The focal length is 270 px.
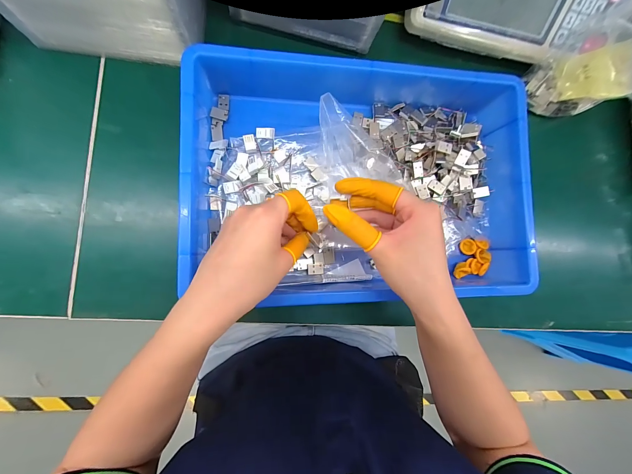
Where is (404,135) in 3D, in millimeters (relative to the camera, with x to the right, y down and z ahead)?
(107, -123, 327)

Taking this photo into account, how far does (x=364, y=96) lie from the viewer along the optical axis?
322mm

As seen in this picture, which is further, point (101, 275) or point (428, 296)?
point (101, 275)

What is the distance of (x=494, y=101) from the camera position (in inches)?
12.97

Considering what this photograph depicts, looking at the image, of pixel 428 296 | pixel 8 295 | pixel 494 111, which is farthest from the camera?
pixel 494 111

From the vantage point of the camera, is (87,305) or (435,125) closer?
(87,305)

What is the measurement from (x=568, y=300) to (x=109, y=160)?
1.988ft

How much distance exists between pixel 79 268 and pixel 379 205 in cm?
30.8

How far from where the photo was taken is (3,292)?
27.1 cm

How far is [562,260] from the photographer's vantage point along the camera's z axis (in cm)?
39.7

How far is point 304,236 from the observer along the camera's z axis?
0.267m

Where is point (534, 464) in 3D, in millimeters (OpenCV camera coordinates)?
(193, 200, 240)

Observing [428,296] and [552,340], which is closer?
[428,296]

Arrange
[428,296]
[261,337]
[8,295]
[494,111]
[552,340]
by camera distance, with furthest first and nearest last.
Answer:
[552,340]
[261,337]
[494,111]
[8,295]
[428,296]

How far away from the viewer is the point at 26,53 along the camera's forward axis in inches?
11.52

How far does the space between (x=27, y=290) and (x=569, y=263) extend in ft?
2.211

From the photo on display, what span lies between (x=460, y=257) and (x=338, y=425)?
238mm

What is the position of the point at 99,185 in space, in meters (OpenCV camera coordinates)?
(-0.229, -0.054, 0.288)

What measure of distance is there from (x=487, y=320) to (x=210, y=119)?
0.418 m

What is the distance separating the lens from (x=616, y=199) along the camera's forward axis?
41.7cm

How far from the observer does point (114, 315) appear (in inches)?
11.03

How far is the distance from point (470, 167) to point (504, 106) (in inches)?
3.21

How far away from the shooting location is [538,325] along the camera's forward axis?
0.365 meters
